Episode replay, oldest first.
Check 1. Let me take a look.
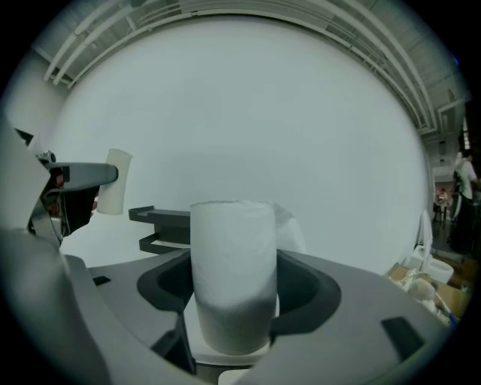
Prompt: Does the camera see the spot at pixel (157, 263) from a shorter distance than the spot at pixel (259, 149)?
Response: yes

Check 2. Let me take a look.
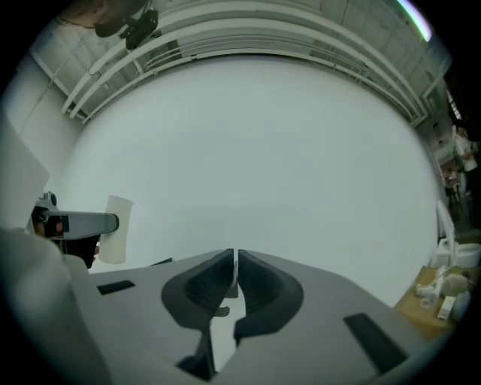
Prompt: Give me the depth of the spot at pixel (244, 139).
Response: around 13.3 in

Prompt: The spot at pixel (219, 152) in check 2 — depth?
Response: around 12.8 in

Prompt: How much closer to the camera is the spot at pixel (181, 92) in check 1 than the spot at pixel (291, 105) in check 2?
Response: 4.4 in

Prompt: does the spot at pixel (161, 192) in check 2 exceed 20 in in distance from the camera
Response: no

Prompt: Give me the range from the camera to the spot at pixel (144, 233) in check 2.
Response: around 10.4 in

